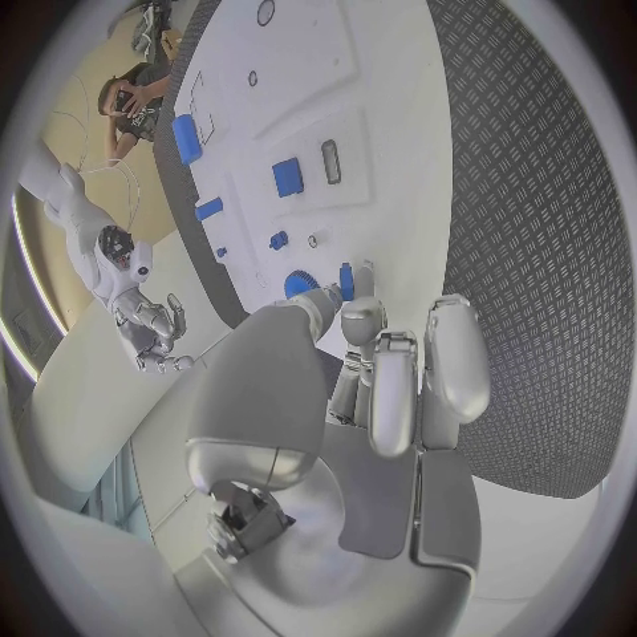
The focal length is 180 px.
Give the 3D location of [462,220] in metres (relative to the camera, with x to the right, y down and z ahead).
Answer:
(0.086, -0.048, 0.085)

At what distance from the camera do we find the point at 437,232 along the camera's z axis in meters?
0.095

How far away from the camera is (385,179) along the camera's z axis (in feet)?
0.318

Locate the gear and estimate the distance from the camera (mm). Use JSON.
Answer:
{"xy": [301, 284], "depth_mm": 195}

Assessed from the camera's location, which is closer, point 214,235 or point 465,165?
point 465,165

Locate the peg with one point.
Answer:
[347,282]

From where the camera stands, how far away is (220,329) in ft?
5.536

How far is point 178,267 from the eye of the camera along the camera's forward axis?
116.3 centimetres

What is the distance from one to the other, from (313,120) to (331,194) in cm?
4.6

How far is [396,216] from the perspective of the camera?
4.19 inches

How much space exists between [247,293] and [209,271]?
0.647 feet

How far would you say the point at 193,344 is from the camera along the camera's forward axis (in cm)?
142.9

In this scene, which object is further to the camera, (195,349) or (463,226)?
(195,349)

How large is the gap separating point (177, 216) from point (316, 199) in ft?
1.785

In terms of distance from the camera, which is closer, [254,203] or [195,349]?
[254,203]

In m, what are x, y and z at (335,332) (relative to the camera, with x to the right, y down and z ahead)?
(0.016, 0.013, 0.218)

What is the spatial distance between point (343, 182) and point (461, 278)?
0.320 ft

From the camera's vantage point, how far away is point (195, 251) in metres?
0.427

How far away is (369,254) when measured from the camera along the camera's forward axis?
0.136 meters
